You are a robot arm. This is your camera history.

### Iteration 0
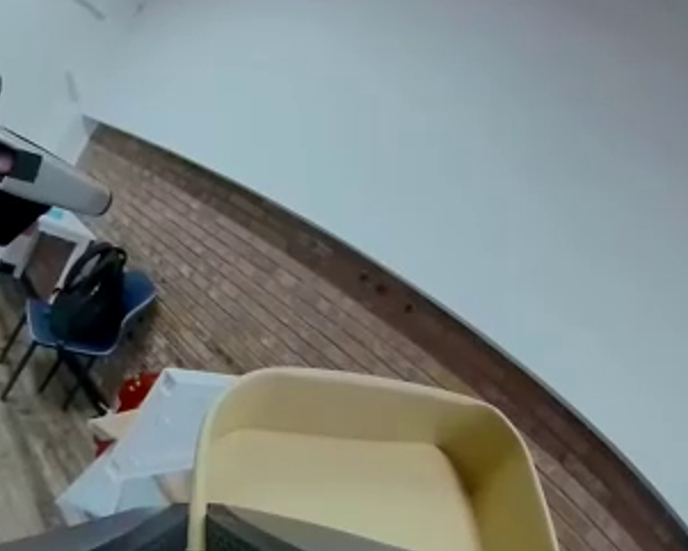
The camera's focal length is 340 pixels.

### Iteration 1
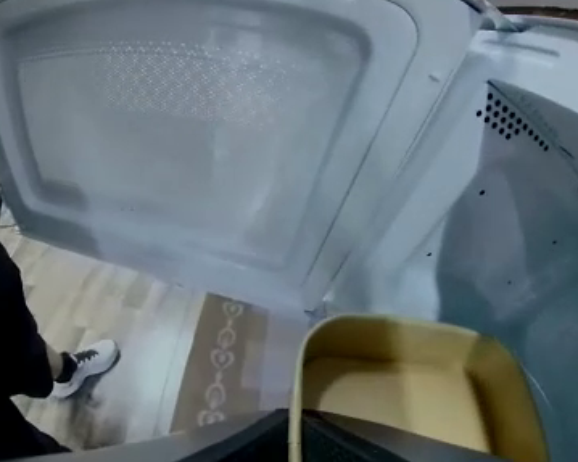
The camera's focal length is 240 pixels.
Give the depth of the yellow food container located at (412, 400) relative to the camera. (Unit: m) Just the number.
0.12

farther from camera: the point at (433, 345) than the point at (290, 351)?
No.

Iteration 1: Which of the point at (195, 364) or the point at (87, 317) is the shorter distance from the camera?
point at (195, 364)

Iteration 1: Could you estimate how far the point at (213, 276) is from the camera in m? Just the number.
0.21

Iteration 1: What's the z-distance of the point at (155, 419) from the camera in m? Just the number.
0.61

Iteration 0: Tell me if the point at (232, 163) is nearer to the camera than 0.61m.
No.

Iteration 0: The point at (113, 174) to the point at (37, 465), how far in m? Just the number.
1.81

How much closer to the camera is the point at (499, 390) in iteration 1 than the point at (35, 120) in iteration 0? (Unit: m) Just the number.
1.58

